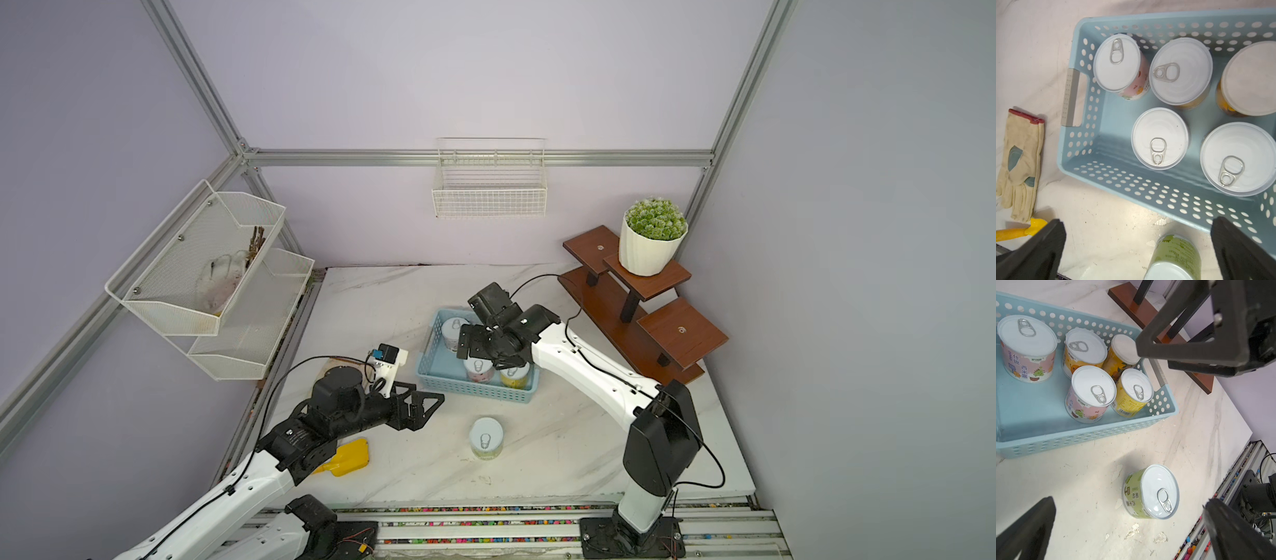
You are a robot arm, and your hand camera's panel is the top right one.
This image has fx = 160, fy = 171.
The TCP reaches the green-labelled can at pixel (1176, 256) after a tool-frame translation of 5.3 centimeters right, 14.5 centimeters down and 6.2 centimeters forward.
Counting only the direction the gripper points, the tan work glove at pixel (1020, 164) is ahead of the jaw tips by 24.2 centimeters.
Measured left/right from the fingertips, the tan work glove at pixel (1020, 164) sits 27.9 centimeters left.
